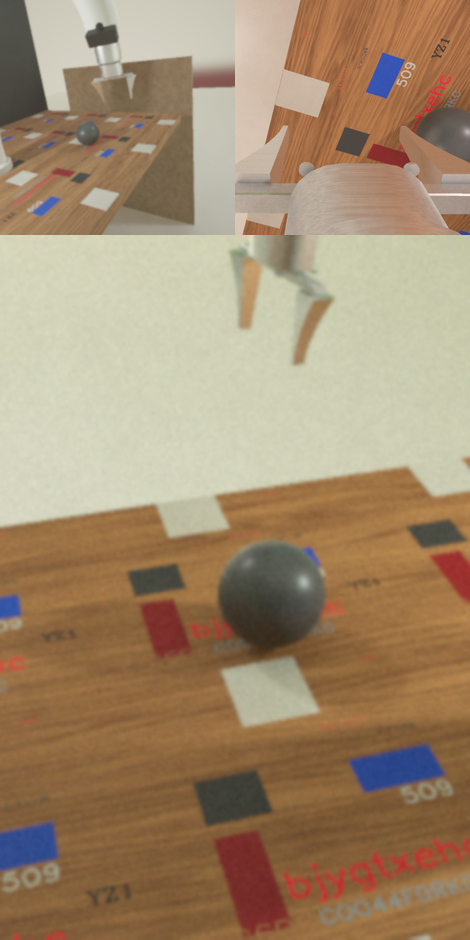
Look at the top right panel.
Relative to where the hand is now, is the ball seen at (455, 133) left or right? right
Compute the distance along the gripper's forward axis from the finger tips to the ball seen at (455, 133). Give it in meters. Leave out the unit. 0.082
